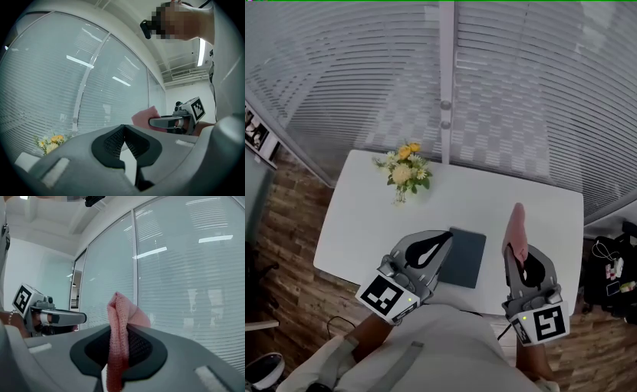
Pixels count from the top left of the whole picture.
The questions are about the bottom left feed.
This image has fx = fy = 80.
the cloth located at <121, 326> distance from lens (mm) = 98
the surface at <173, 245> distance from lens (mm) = 394
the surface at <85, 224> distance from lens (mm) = 1699
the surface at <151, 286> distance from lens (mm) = 485
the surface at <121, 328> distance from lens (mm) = 98
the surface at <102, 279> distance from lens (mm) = 857
